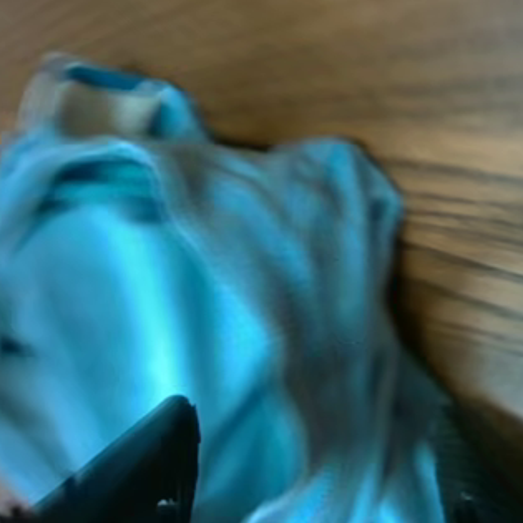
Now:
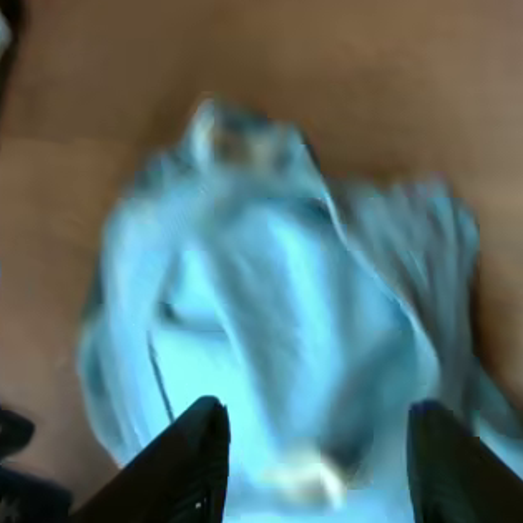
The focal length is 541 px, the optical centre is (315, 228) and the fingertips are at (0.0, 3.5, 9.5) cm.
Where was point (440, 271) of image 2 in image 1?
[337, 259]
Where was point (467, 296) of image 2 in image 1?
[384, 282]
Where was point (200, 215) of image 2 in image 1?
[4, 214]
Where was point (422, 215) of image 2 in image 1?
[309, 183]
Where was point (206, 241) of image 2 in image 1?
[16, 248]
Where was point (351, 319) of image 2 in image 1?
[205, 345]
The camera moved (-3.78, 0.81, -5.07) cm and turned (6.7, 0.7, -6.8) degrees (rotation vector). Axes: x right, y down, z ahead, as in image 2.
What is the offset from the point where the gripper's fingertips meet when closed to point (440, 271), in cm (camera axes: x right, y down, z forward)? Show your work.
Same point in image 1: (337, 259)
Lens distortion: small
Without the rotation = (337, 259) rotated by (-6.7, -0.7, 6.8) degrees = (323, 325)
Parallax in x = 323 - 440 = -117 px
Pixels from centre = 323 - 315 = 8 px
Depth = (focal length × move right - pixels from centre × move ahead) / parallax = (541 × (-3.78) - 8 × (-5.07)) / (-117) = (-2044.98 - (-40.56)) / (-117) = -2004.42 / (-117) = 17.1 cm
Right of the camera = (x - centre x) × depth / focal length = (440 - 315) × 17.1 / 541 = 4.0 cm
Down from the camera = (y - centre y) × depth / focal length = (271 - 228) × 17.1 / 541 = 1.4 cm
From the fingertips = (right, down, depth) - fingertips = (4.0, 1.4, 17.1) - (0.0, 3.5, 9.5) = (4.0, -2.1, 7.6) cm
Would closing now pinch that exact spot? no
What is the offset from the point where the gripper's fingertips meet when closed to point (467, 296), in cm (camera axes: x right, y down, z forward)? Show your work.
Same point in image 1: (384, 282)
Lens distortion: small
Without the rotation = (384, 282) rotated by (-6.7, -0.7, 6.8) degrees = (368, 354)
Parallax in x = 368 - 467 = -99 px
Pixels from centre = 368 - 315 = 53 px
Depth = (focal length × move right - pixels from centre × move ahead) / parallax = (541 × (-3.78) - 53 × (-5.07)) / (-99) = (-2044.98 - (-268.71)) / (-99) = -1776.27 / (-99) = 17.9 cm
Right of the camera = (x - centre x) × depth / focal length = (467 - 315) × 17.9 / 541 = 5.0 cm
Down from the camera = (y - centre y) × depth / focal length = (296 - 228) × 17.9 / 541 = 2.2 cm
From the fingertips = (right, down, depth) - fingertips = (5.0, 2.2, 17.9) - (0.0, 3.5, 9.5) = (5.0, -1.3, 8.4) cm
Would closing now pinch that exact spot? no
